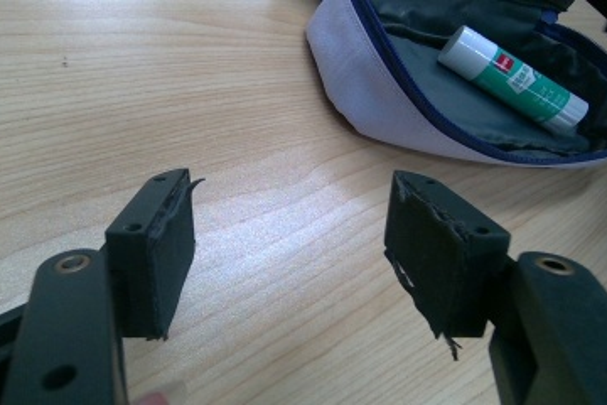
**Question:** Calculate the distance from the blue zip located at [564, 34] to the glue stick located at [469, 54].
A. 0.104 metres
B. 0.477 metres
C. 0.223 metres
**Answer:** A.

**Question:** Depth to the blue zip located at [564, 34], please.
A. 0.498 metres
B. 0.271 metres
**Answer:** B.

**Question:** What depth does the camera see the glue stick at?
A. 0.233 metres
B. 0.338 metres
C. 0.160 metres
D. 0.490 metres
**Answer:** A.

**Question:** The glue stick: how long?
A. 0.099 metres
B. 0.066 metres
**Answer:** A.

